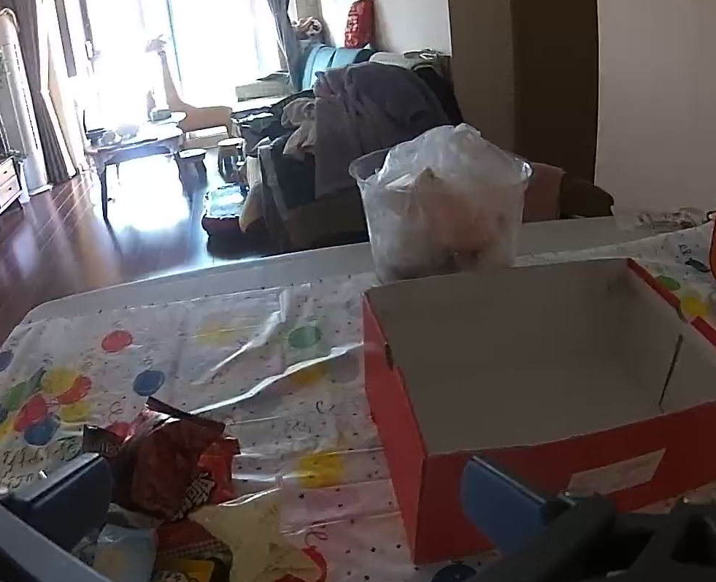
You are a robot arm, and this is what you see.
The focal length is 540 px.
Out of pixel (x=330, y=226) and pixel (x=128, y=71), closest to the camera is pixel (x=330, y=226).
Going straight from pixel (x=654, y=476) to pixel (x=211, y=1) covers 498 cm.
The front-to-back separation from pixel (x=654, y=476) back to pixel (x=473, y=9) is 174 cm.
